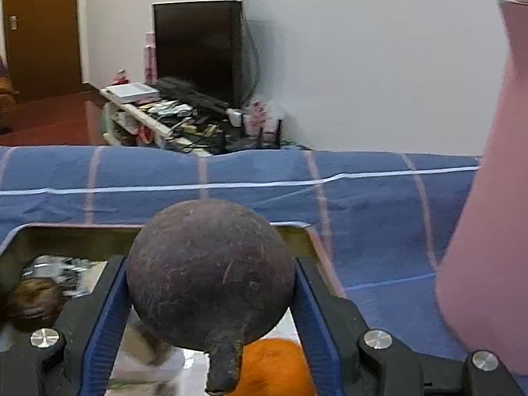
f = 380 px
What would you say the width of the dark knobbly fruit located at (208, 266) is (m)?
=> Around 0.044 meters, I'd say.
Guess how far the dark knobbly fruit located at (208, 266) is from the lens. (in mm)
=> Roughly 94 millimeters.
